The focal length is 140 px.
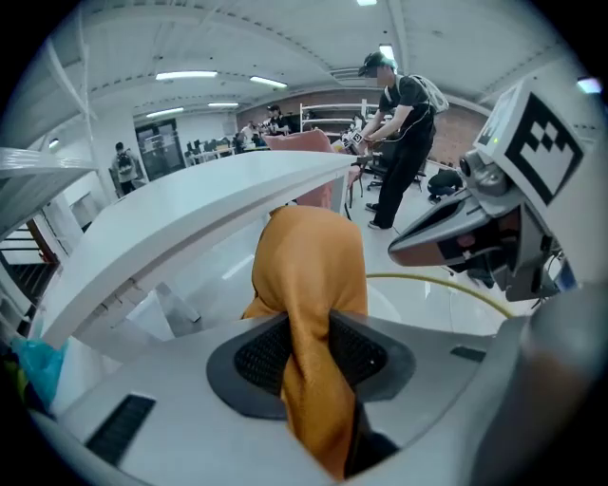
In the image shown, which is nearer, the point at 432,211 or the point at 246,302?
the point at 432,211

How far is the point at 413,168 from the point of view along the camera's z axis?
101.6cm

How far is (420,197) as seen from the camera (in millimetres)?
2335

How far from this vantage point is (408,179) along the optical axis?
109.4 centimetres

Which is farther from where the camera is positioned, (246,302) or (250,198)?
(246,302)

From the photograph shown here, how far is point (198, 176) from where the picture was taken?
285 millimetres

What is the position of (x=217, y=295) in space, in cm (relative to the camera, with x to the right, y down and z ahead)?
(-58.3, 36.1, 83.3)

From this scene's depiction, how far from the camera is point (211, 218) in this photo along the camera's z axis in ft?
0.461

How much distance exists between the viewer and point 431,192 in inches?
92.24

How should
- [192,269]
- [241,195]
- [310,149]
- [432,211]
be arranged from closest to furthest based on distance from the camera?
[432,211]
[241,195]
[310,149]
[192,269]

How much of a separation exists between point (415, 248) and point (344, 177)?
1.602 feet

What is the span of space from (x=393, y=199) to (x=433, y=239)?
57.09 inches

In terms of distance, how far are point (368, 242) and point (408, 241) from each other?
123.0 centimetres

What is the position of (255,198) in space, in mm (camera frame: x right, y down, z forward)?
(-67, -58, 183)

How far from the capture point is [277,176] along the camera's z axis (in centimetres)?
20.9

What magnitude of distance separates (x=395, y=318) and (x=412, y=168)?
4.398 feet

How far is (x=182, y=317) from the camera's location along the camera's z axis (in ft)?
2.221
